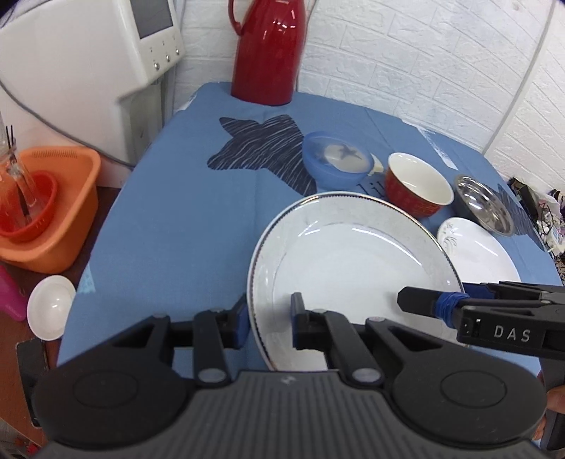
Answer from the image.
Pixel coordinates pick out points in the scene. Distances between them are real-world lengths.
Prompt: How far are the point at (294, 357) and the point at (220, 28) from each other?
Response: roughly 0.642 m

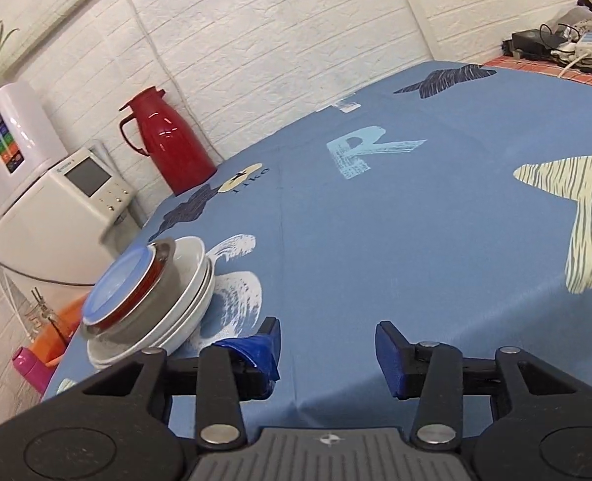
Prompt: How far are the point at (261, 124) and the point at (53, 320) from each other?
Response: roughly 0.783 m

